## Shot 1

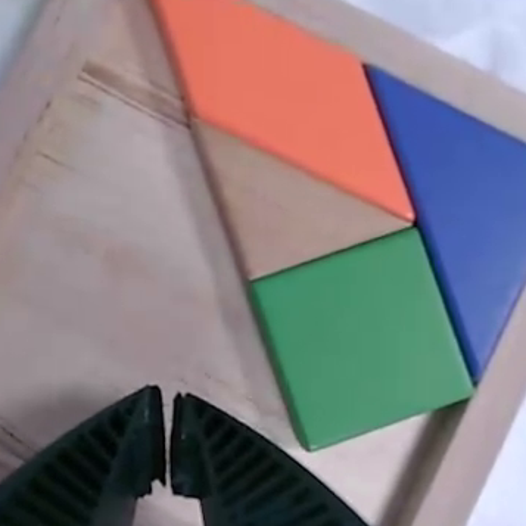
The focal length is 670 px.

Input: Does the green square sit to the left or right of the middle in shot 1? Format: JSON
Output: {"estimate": "right"}
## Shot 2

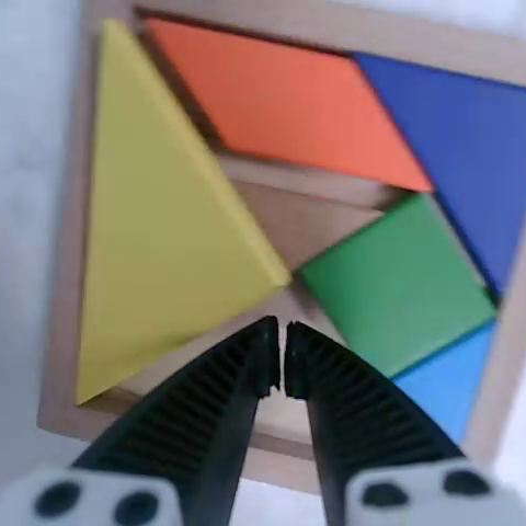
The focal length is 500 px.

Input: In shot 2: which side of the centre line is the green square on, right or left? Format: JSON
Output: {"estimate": "right"}
